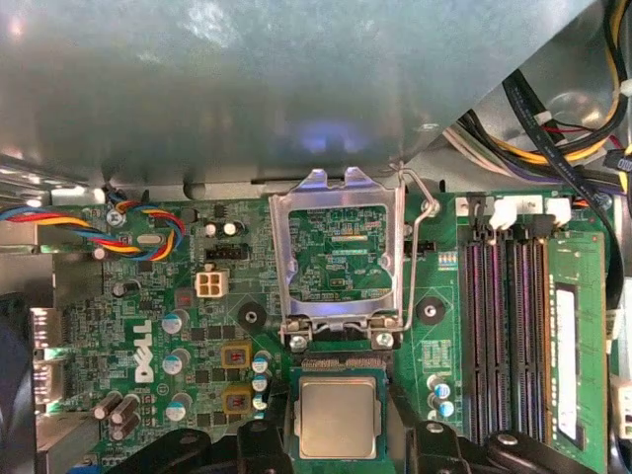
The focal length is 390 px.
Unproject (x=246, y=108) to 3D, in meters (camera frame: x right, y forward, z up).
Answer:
(-0.014, 0.079, 0.027)

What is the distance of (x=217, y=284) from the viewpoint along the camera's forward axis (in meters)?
0.154

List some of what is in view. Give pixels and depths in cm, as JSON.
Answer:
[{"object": "cpu", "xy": [339, 416], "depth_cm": 14.7}]

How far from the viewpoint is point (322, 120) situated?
0.296 ft

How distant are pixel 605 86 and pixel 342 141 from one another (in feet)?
0.485

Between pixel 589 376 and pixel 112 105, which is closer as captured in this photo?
pixel 112 105

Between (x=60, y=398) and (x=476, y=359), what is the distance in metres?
0.173

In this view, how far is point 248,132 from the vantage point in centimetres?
9.7

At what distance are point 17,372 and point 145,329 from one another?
5.6 cm

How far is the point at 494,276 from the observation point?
0.161 metres

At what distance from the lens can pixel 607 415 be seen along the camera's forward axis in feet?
0.420

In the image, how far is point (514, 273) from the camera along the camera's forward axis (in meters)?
0.160

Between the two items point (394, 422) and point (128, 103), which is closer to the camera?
point (128, 103)

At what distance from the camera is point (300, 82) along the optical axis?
67mm

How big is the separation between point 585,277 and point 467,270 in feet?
0.136

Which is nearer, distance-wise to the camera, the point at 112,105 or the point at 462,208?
the point at 112,105

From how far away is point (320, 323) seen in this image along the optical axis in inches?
6.38

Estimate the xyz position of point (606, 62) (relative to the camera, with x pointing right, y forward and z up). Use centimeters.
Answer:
(13.2, 17.6, 8.2)
